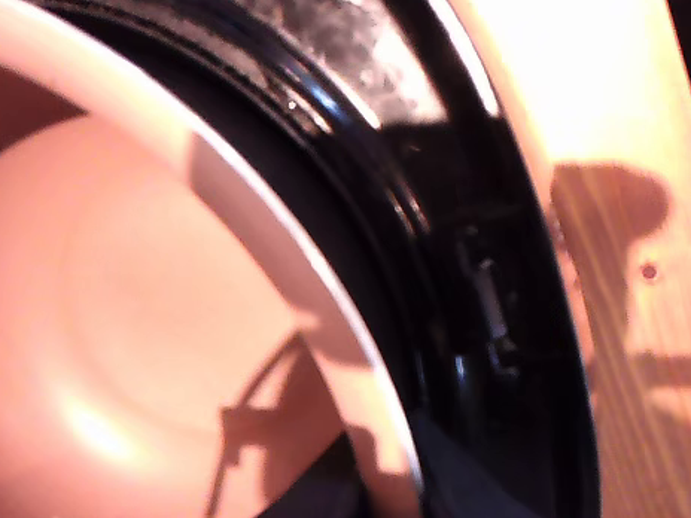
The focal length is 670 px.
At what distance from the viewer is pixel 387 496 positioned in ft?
0.324

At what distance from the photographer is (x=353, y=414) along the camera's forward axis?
0.095 meters

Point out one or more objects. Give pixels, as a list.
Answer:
- pot (107, 352)

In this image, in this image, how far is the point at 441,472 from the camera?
3.99 inches

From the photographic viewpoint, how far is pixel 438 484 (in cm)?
9.8

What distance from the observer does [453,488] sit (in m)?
0.096

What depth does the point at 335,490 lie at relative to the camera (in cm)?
9.7
